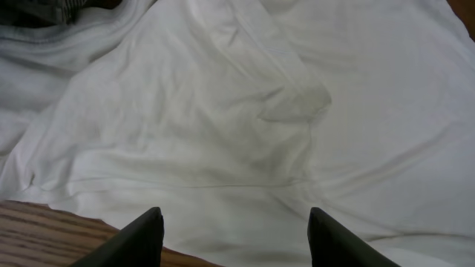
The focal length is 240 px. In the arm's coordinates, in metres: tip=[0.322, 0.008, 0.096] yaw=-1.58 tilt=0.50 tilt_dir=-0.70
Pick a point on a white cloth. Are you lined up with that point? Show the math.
White cloth: pixel (174, 132)
Going straight down, the gripper lands at: (192, 165)
Error right in the image ≈ -0.015 m
Error up in the image ≈ 0.027 m
Image right, in the arm's axes = (cos(yaw), sin(yaw)) = (cos(-1.58), sin(-1.58)) = (-0.009, -1.000)
Image up, in the arm's axes = (-sin(yaw), cos(yaw)) = (1.000, -0.009)
Move = error right · image right + error up · image up = -0.015 · (-0.009, -1.000) + 0.027 · (1.000, -0.009) = (0.027, 0.015) m
New position = tip + move = (0.322, 0.008) + (0.027, 0.015) = (0.349, 0.023) m
Distance to move = √(0.027² + 0.015²) = 0.031 m
Lined up (within 0.02 m)? 0.031 ≥ 0.02, so no
